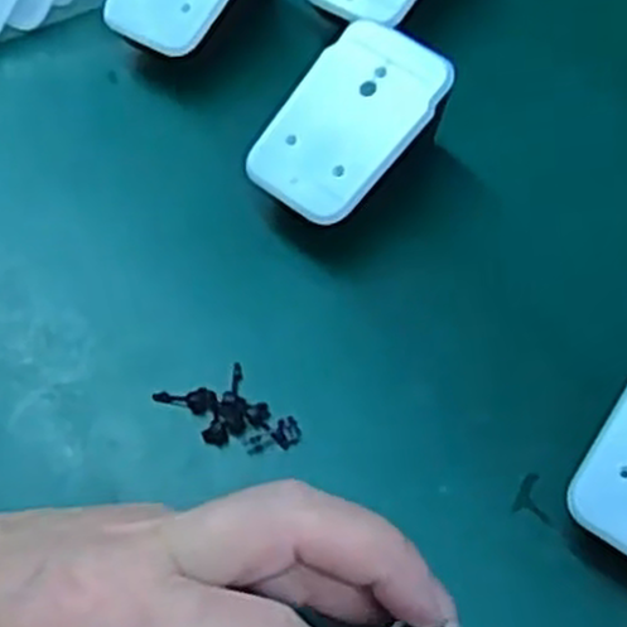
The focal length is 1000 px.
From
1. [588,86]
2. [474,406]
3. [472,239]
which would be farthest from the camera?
[588,86]

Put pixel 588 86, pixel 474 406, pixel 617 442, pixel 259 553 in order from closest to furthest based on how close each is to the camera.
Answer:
pixel 259 553, pixel 617 442, pixel 474 406, pixel 588 86

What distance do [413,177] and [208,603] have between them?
0.202m

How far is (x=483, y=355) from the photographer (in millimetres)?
322

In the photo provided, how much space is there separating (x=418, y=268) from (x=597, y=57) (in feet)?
0.408

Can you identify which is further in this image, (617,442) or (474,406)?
(474,406)

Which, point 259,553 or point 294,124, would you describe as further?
point 294,124

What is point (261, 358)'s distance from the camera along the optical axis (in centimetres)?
32.5

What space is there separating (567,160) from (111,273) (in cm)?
17.1

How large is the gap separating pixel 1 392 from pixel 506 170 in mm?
196

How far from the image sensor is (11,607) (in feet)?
0.696

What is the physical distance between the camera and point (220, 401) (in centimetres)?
31.5

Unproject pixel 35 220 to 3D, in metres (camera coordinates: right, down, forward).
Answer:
(-0.101, -0.033, 0.364)

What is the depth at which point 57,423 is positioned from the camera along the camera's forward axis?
31.7 centimetres

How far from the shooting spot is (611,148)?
1.220 ft

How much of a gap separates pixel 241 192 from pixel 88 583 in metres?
0.187

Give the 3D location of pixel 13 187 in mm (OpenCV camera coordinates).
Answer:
(-111, -46, 372)

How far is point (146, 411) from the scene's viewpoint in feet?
1.042

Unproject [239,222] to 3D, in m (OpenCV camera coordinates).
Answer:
(-0.027, -0.032, 0.358)

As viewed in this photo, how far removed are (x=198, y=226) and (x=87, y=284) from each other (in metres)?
0.045

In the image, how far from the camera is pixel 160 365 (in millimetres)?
326

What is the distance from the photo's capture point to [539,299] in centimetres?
33.4

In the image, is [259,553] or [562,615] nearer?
[259,553]
